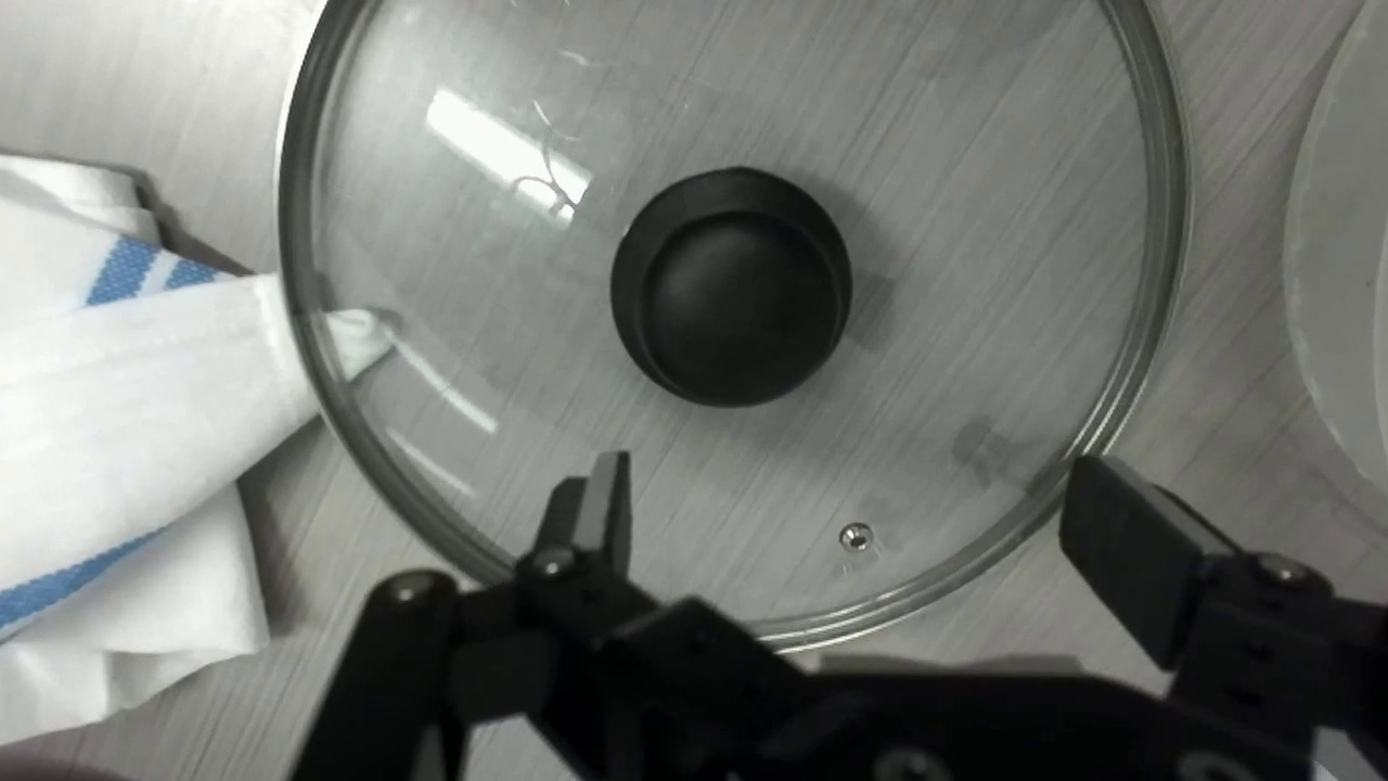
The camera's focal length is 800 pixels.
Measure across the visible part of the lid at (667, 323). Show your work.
Real size ≈ 24.3 cm
Opposite edges: (298, 323), (1162, 323)
Size in pixels = 1162 - 298 = 864 px
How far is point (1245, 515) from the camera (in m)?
0.247
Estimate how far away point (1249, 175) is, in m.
0.215
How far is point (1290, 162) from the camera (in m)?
0.214
